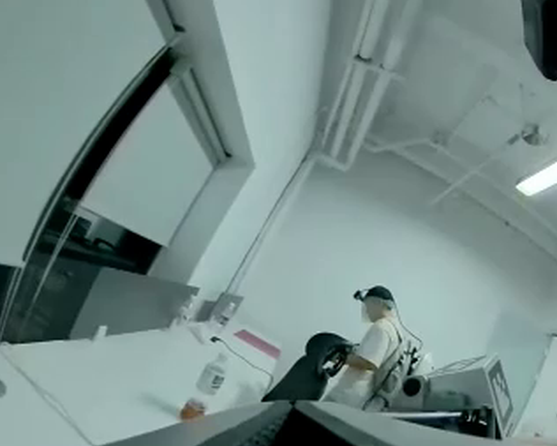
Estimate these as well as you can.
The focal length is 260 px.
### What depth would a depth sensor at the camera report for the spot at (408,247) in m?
2.79 meters

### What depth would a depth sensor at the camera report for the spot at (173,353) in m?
0.97 meters

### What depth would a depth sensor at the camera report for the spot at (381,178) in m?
3.03 meters

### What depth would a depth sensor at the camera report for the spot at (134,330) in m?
0.93 meters

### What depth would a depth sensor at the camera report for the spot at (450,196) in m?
2.96 meters

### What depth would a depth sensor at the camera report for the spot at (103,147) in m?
0.83 meters

